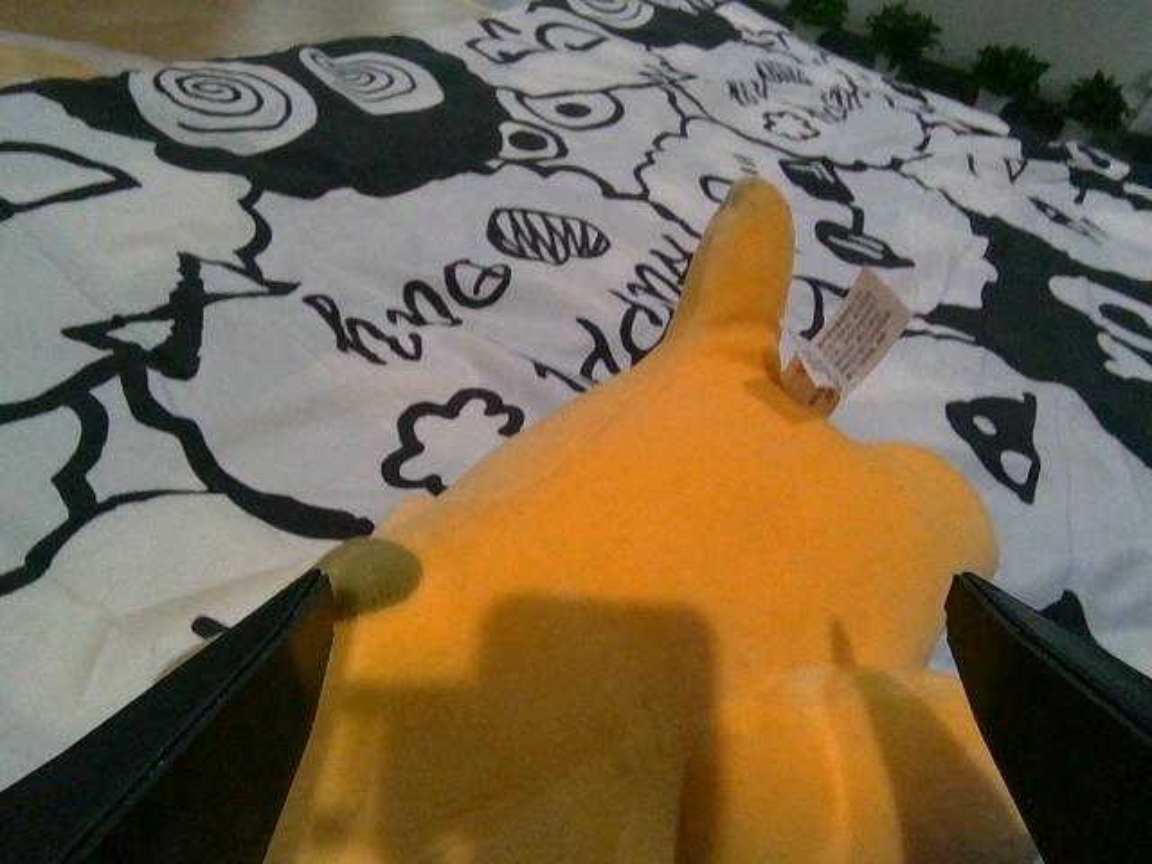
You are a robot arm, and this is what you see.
[request] Of the pale paper tag and the plush toy at pixel 650,643, which lies nearer to the camera?
a) the plush toy b) the pale paper tag
[reply] a
[request] Could you tell me the width of the pale paper tag?
a) 1.8 cm b) 3.1 cm
[reply] a
[request] longest dimension the pale paper tag
a) 6.2 cm b) 9.8 cm c) 4.0 cm d) 2.5 cm
[reply] c
